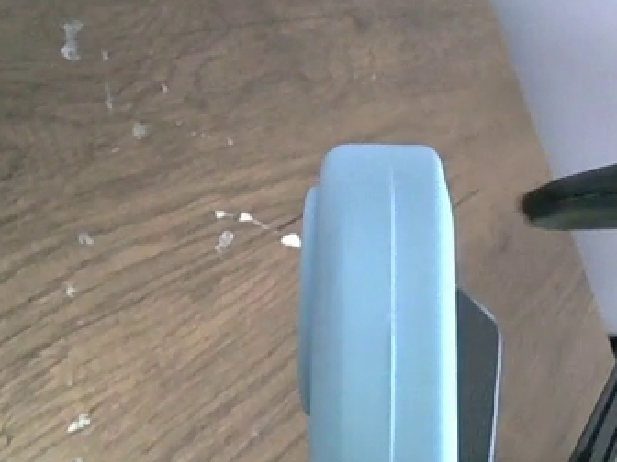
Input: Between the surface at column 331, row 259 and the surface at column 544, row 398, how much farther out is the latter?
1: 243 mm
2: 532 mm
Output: 2: 532 mm
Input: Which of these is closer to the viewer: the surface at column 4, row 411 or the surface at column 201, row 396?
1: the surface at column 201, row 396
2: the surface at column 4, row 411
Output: 2: the surface at column 4, row 411
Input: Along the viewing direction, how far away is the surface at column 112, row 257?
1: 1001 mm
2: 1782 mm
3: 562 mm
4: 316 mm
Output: 4: 316 mm
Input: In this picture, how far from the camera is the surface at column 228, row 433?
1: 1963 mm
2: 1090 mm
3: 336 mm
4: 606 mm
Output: 3: 336 mm
